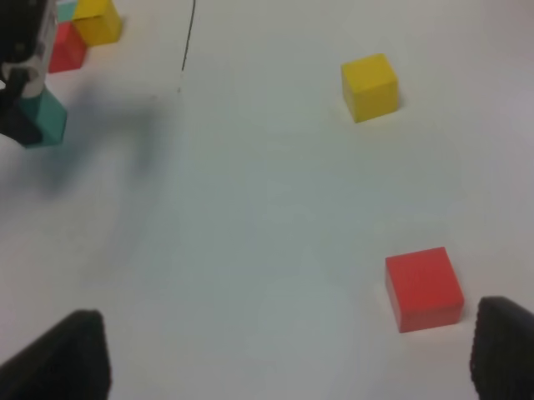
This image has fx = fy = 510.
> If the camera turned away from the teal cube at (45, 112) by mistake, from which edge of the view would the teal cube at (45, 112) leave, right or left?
left
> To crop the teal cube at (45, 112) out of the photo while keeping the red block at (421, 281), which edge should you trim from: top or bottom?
top
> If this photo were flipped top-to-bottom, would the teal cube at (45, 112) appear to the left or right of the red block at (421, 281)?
left
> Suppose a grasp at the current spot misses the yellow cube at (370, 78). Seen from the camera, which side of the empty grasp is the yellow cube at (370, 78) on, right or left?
right
